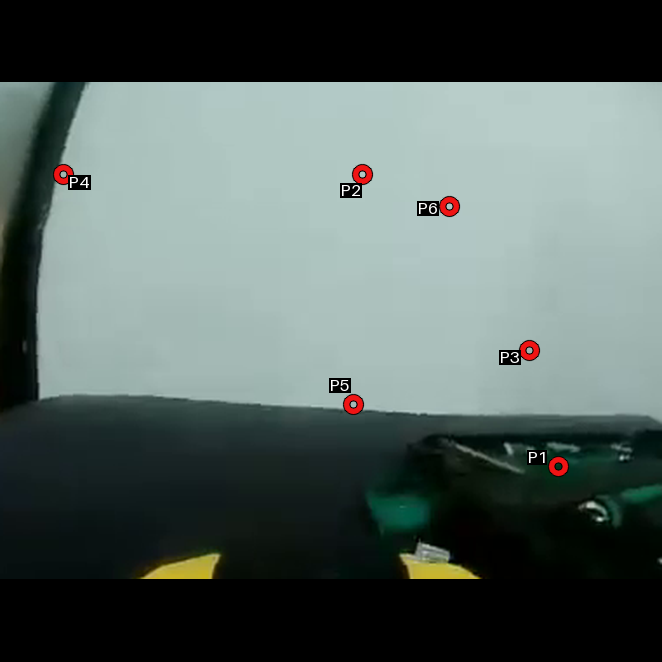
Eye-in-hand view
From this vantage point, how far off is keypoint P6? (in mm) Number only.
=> 516
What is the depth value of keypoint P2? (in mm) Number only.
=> 496
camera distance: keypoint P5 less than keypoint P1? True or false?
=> false
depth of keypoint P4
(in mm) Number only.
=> 428
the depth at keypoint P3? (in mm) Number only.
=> 546
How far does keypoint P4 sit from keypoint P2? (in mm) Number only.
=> 460
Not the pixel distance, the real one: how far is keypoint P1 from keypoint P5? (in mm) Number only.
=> 327
